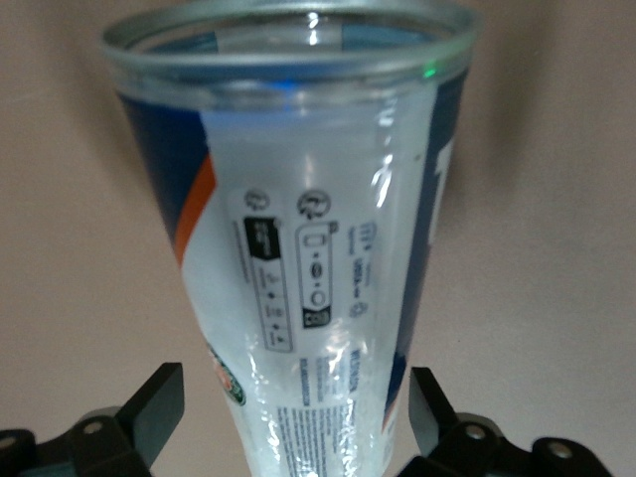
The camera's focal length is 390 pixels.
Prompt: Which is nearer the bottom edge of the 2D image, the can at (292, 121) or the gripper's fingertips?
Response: the gripper's fingertips

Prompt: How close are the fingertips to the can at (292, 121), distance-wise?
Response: approx. 13.3 centimetres

